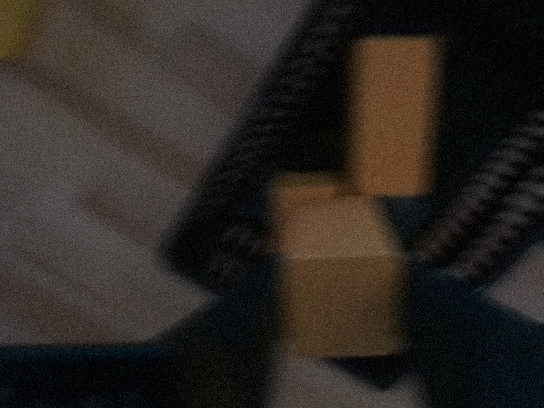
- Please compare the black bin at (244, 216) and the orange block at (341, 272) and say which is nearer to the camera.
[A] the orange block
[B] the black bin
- [A]
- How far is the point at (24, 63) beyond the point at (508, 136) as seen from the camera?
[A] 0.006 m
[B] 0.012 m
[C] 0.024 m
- [C]
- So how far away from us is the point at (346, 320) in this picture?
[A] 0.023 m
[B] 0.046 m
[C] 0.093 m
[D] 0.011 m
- [C]
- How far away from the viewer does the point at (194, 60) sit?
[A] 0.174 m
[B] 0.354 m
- [A]
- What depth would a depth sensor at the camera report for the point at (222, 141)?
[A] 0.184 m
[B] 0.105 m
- [A]
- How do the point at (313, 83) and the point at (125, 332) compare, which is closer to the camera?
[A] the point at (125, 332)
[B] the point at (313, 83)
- [B]
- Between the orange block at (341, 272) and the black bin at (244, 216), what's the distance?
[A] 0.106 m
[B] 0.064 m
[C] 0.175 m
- [A]
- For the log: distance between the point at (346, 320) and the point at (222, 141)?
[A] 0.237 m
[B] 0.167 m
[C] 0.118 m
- [C]
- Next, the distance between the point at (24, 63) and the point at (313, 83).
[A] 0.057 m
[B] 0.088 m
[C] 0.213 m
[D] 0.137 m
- [D]
